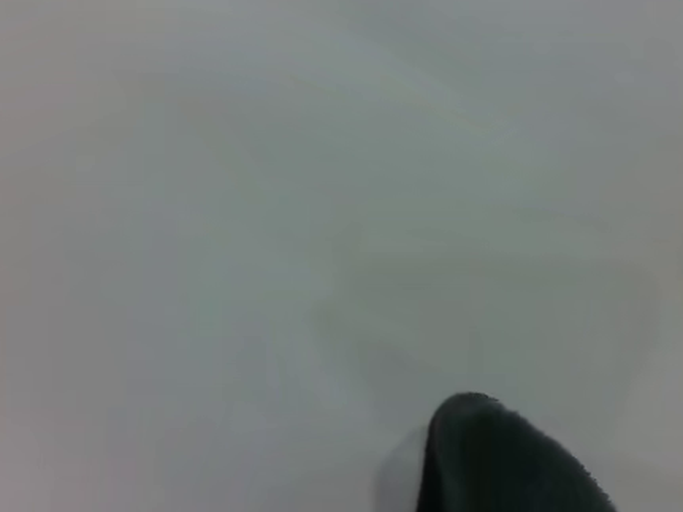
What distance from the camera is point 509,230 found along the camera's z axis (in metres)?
0.315

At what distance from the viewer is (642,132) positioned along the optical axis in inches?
13.95

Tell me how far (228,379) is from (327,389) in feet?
0.090

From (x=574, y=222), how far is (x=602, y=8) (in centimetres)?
12.8

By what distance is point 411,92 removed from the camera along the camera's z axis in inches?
14.03

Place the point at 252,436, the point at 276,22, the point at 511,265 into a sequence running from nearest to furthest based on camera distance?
the point at 252,436 < the point at 511,265 < the point at 276,22

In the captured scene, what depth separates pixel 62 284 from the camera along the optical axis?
0.929 ft

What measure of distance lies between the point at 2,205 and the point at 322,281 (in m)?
0.101

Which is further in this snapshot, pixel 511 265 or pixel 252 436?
pixel 511 265

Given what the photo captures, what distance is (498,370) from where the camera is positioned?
0.278m

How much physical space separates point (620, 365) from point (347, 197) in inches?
3.99

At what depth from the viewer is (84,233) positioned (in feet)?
0.973

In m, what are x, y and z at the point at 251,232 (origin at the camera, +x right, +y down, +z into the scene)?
(-0.028, -0.007, 0.304)

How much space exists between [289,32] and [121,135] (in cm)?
8.4

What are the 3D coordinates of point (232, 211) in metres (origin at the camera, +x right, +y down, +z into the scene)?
(-0.035, -0.014, 0.309)

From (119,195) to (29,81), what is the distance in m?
0.064

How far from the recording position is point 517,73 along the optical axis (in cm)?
37.0

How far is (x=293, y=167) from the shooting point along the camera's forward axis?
1.066 ft

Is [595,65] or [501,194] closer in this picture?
[501,194]

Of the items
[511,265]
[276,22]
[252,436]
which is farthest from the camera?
[276,22]

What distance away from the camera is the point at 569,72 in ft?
1.226

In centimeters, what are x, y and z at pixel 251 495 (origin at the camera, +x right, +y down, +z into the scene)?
(-2.3, 6.1, 24.5)

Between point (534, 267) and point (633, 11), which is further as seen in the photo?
point (633, 11)
